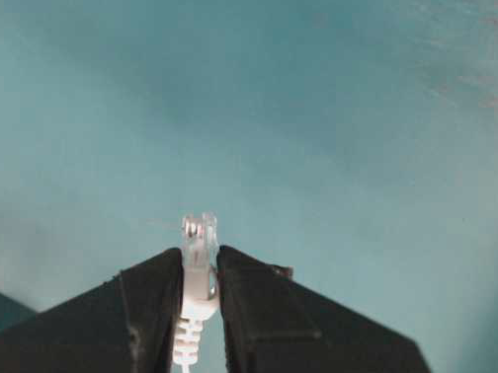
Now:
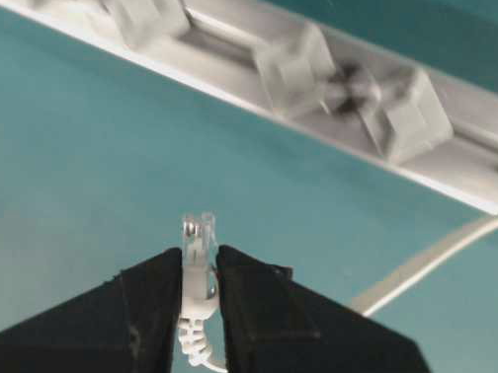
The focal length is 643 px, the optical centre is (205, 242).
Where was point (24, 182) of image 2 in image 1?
out of view
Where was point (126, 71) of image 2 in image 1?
out of view
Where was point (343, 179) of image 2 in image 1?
out of view
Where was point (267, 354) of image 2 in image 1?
on the gripper
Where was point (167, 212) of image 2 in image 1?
out of view
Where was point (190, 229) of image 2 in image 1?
moved
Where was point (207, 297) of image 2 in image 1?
moved
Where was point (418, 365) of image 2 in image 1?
on the gripper
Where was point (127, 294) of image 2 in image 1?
on the gripper
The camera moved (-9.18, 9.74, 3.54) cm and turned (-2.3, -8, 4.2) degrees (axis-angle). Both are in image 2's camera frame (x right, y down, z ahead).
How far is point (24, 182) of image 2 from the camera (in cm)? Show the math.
Match in image 1: out of view, so can't triangulate
Depth by eye: about 24.6 cm
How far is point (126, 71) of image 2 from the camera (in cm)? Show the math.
Match in image 1: out of view, so can't triangulate
Depth by eye: about 23.0 cm
